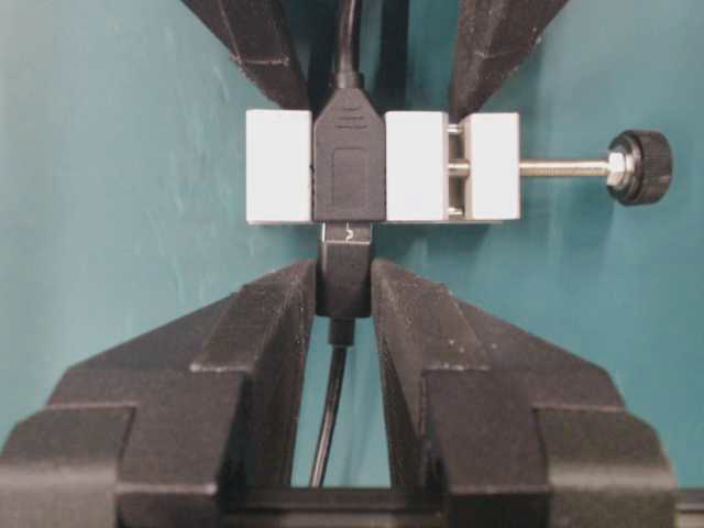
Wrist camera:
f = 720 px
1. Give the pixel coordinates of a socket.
(350, 165)
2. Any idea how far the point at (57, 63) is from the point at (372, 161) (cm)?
7.8
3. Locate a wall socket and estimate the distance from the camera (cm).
Not in frame.
